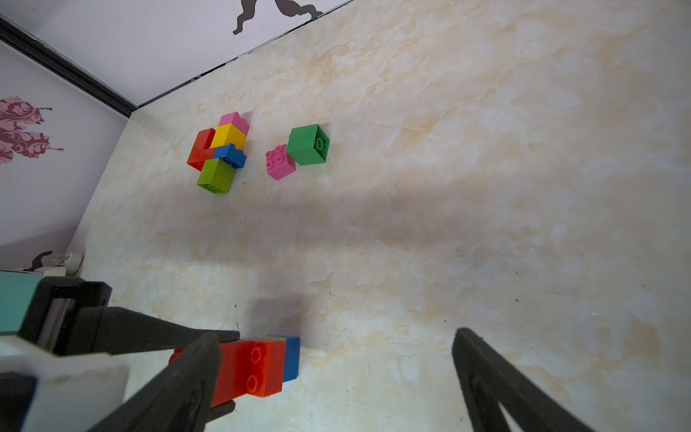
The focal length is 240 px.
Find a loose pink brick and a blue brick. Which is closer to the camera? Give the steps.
Loose pink brick: pixel (279, 161), depth ≈ 30.7 cm
Blue brick: pixel (292, 359), depth ≈ 22.0 cm
Compare the depths: 22.0 < 30.7
Answer: blue brick
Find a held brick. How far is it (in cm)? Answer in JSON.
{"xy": [254, 368], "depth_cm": 17.7}
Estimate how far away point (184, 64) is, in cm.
58.6
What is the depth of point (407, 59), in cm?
30.0
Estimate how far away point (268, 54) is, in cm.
46.3
